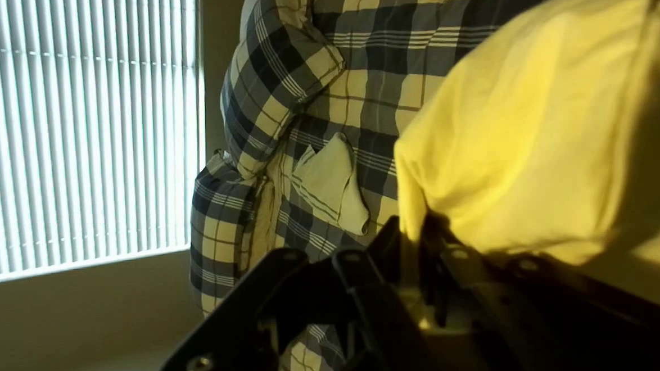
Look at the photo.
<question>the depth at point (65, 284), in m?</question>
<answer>Approx. 1.63 m</answer>
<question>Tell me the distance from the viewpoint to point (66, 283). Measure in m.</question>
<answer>Approx. 1.63 m</answer>
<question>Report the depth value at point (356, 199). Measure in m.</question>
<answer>Approx. 1.08 m</answer>
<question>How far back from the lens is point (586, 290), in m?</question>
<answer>Approx. 0.11 m</answer>
